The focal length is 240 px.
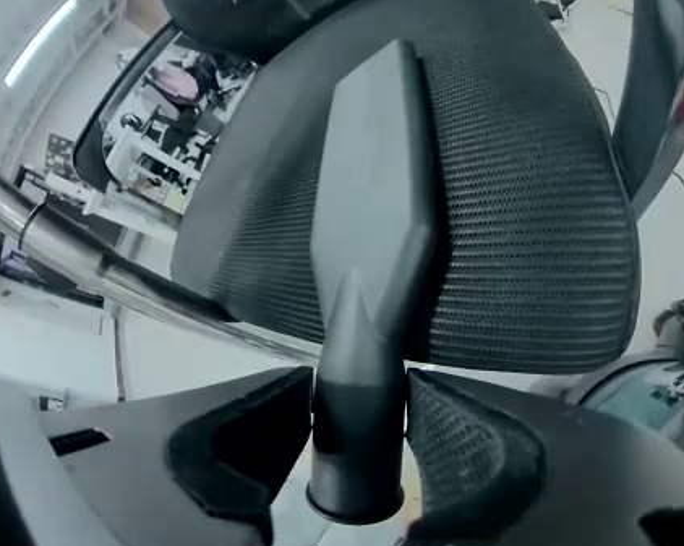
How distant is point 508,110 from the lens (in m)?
0.086

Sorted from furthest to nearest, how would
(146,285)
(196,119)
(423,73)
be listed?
(196,119) → (146,285) → (423,73)

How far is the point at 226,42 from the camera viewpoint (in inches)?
12.66

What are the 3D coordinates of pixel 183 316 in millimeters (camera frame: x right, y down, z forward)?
(-138, 40, 196)

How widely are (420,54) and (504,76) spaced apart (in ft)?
0.238

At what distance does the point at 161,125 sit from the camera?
4.969 feet

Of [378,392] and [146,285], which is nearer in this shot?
[378,392]

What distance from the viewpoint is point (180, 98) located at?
5.043ft

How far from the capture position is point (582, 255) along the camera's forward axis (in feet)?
0.205

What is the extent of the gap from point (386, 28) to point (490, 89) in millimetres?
158

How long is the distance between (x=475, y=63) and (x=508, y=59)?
0.019 meters

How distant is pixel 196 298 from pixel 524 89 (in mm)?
275

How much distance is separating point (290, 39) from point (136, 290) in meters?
0.472

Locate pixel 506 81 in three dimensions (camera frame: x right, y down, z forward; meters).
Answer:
(0.084, -0.097, 0.088)

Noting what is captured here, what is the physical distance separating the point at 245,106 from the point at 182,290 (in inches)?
12.69

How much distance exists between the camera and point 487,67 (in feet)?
0.315

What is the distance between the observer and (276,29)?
30.5cm

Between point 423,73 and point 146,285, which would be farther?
point 146,285

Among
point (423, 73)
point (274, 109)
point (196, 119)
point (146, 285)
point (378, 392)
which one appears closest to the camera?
point (378, 392)

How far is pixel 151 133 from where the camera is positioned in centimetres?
156.9

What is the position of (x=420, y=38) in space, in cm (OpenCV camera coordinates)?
(5.9, -17.9, 13.4)

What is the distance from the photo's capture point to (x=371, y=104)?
0.120 metres
